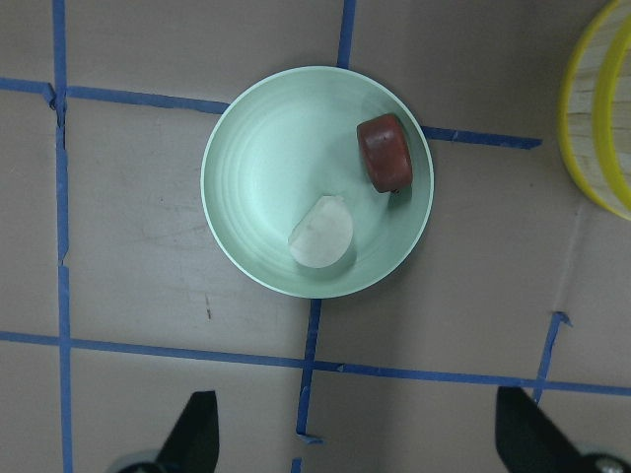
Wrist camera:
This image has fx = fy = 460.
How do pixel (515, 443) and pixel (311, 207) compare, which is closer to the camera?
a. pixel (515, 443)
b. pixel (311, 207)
a. pixel (515, 443)

